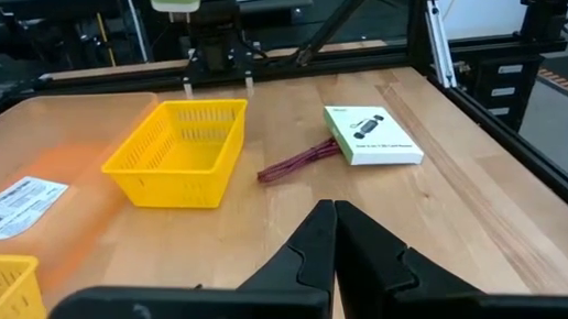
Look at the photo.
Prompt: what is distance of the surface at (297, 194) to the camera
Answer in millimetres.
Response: Depth: 364 mm.

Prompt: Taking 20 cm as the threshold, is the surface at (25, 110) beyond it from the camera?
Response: yes

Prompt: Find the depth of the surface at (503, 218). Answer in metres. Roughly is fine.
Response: It's roughly 0.31 m from the lens.

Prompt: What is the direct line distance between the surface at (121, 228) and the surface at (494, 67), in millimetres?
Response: Around 660 mm.

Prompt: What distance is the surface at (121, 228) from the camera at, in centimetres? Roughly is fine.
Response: The surface at (121, 228) sits about 34 cm away.

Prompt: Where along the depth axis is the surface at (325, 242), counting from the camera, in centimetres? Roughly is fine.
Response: That's 8 cm.

